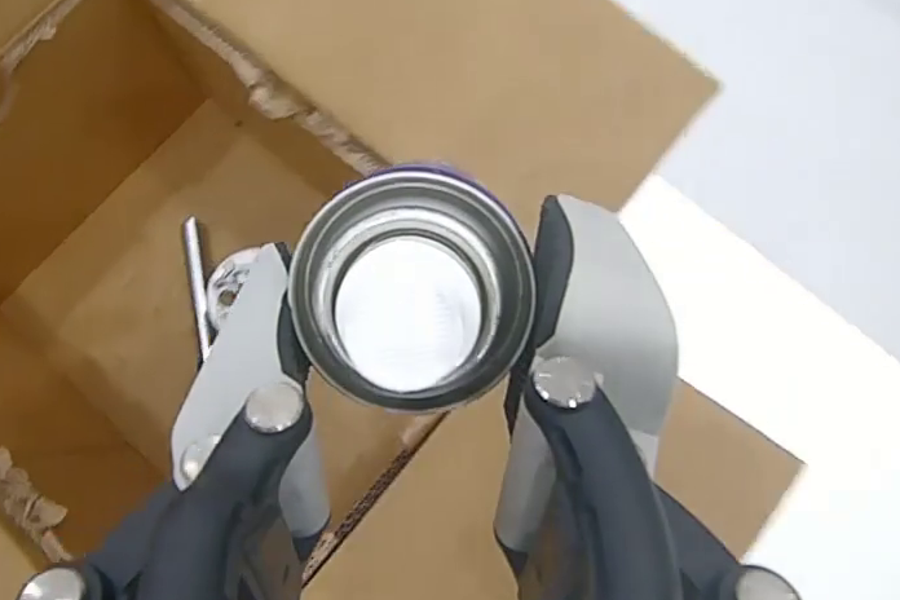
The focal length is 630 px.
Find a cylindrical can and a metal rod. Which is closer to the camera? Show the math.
Cylindrical can: at (413, 290), depth ~ 10.0 cm
Metal rod: at (189, 228), depth ~ 44.7 cm
Depths: 10.0 < 44.7
Closer: cylindrical can
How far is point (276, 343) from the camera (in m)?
0.098
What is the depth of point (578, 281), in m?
0.096
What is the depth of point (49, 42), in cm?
34.7
